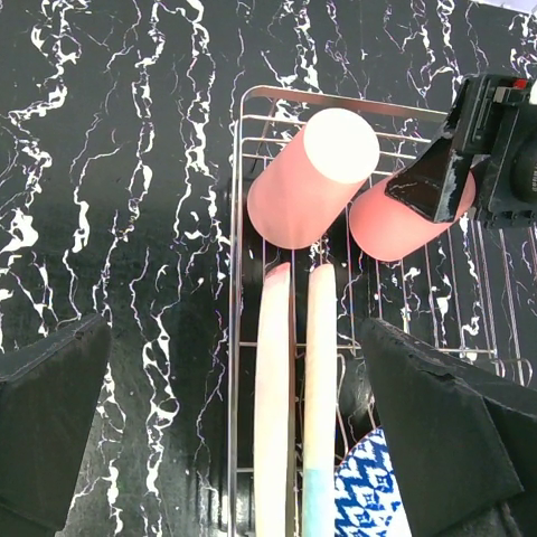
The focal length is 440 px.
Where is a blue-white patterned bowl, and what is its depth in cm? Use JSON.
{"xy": [369, 508], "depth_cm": 30.4}
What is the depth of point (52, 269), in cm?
40.5
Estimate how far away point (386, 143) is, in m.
0.52
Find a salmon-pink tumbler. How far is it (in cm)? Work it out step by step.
Position in the image: (307, 185)
Edge pixels: (281, 151), (345, 204)
Size in pixels = √((345 - 281)² + (204 - 151)²) = 83 px
True size ≈ 6.5 cm
Distance = focal length × true size / size in pixels = 440 × 6.5 / 83 = 34.5 cm
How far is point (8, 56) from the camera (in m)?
0.45
